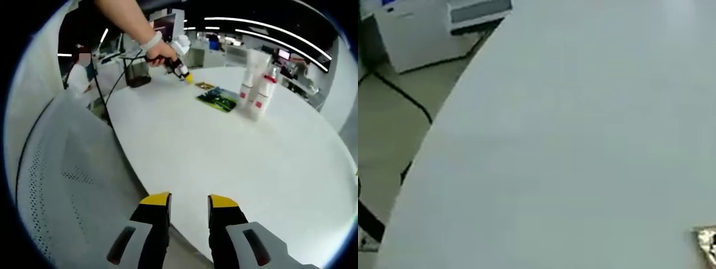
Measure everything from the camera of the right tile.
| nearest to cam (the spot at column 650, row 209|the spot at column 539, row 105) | The spot at column 650, row 209 |
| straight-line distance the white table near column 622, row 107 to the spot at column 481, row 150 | 0.119 metres |
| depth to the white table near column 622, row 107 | 0.225 metres |
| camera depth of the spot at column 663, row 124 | 0.201 metres |
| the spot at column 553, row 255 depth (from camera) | 0.138 metres |
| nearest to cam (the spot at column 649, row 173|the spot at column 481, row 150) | The spot at column 649, row 173 |
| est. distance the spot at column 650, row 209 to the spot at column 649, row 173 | 0.028 metres |
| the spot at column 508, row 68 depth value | 0.321 metres |
